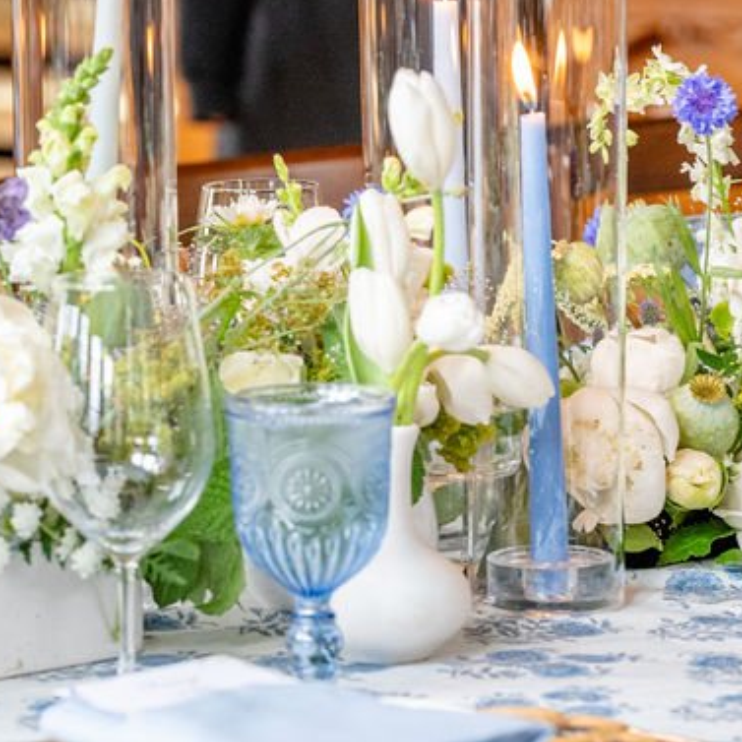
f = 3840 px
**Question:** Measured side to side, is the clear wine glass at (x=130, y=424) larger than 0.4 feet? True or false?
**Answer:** False

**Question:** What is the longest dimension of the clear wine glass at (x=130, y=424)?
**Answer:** About 0.7 feet

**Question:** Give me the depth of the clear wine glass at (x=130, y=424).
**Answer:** About 6.4 feet

